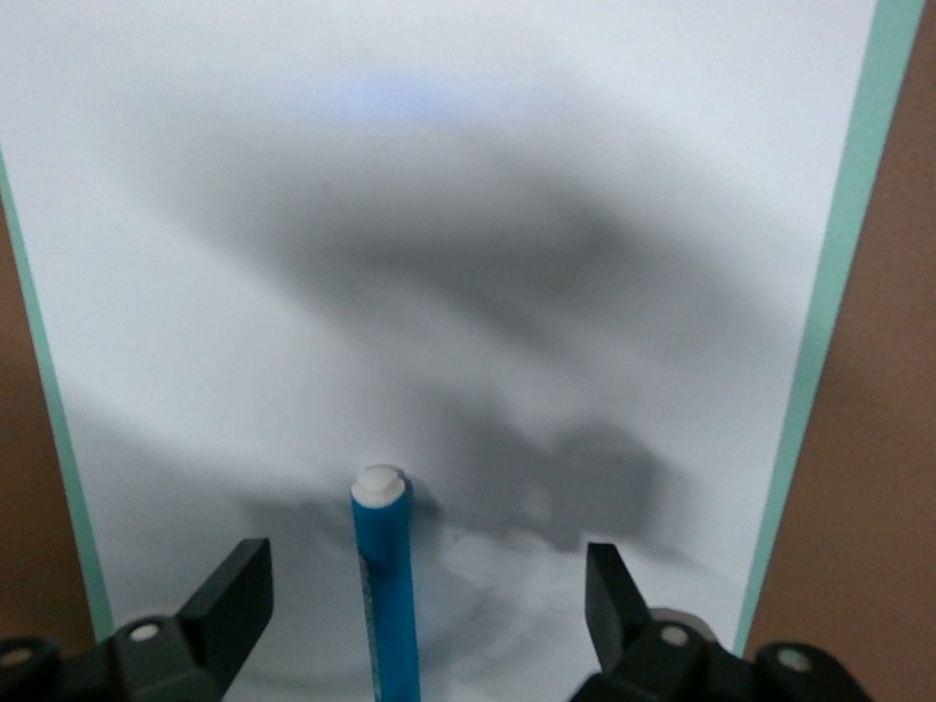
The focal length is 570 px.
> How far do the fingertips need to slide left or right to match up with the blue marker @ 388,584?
Left by 13 millimetres.
